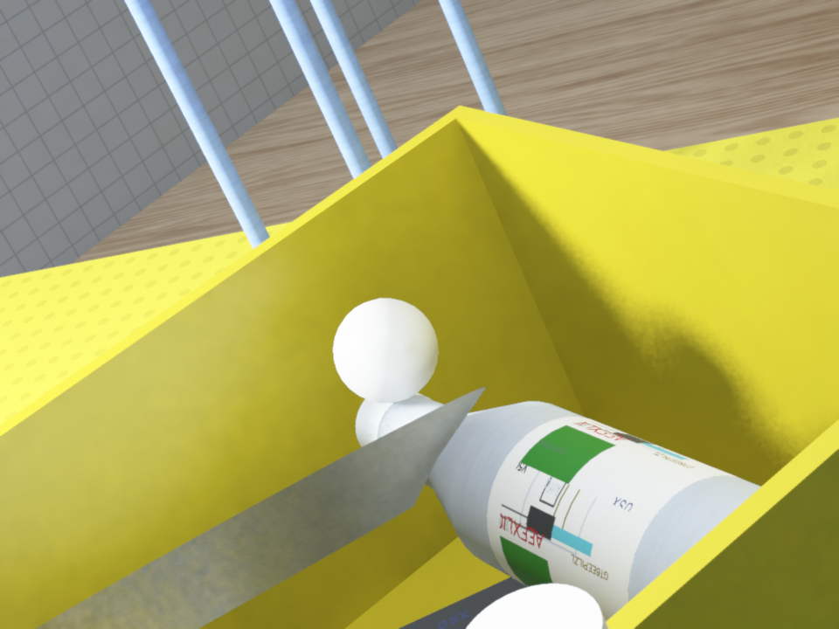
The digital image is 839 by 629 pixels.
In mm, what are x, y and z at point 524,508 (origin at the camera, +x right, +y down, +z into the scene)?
(34, 62, 547)

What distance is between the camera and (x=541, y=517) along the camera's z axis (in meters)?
0.540

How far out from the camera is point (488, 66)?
331.6cm

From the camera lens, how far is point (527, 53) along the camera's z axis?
3296mm

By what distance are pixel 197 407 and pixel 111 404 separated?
0.120 ft

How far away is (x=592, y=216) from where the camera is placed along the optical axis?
660 millimetres

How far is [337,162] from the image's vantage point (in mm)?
3220

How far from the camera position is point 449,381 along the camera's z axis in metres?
0.732

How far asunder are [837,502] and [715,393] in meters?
0.226

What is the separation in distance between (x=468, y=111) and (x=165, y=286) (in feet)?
1.463

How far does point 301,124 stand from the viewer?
3.448 m

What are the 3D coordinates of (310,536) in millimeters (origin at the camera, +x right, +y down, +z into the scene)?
(-32, 65, 498)

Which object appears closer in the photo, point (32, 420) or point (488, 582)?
point (32, 420)

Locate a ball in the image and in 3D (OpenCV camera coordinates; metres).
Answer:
(385,350), at (-0.012, 0.013, 0.632)

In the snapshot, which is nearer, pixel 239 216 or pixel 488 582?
pixel 488 582

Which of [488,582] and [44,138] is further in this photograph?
[44,138]

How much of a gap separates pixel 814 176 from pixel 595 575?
0.442m

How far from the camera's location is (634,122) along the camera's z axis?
2.870 metres
